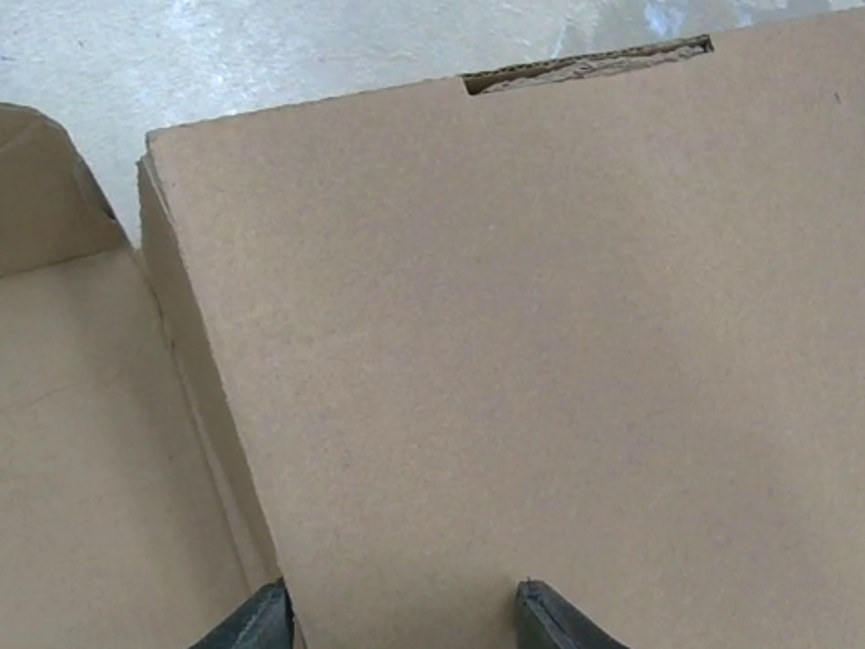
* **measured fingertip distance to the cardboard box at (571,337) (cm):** 5.5
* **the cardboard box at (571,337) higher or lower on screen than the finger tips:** higher
